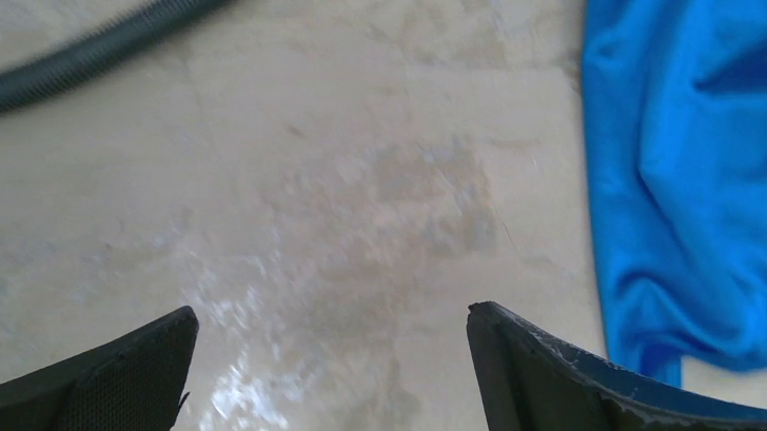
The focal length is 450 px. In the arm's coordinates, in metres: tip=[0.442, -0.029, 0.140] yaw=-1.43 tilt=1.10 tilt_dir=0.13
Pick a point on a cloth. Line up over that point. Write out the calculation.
Cloth: pixel (692, 53)
Spot straight below the gripper: (343, 334)
Error right in the picture ~ 0.221 m
Error up in the picture ~ 0.177 m
Picture right, in the arm's axes = (cos(yaw), sin(yaw)) = (cos(-1.43), sin(-1.43)) = (0.140, -0.990)
Picture up, in the arm's axes = (-sin(yaw), cos(yaw)) = (0.990, 0.140)
Move = error right * picture right + error up * picture up = 0.221 * (0.140, -0.990) + 0.177 * (0.990, 0.140) = (0.206, -0.194) m
Target = tip + move = (0.442, -0.029) + (0.206, -0.194) = (0.648, -0.223) m
Length of the move = sqrt(0.206**2 + (-0.194)**2) = 0.283 m
Lined up before moving (within 0.02 m)? 0.283 >= 0.02, so no
